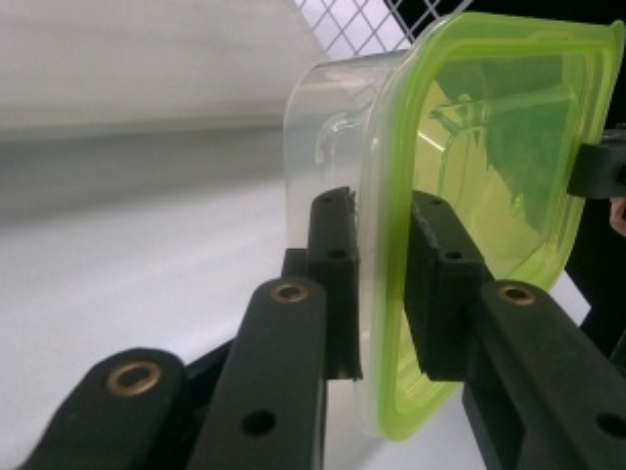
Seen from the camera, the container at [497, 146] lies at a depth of 0.175 m.
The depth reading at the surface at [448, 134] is 0.162 m.
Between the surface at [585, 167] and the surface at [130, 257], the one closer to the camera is the surface at [585, 167].
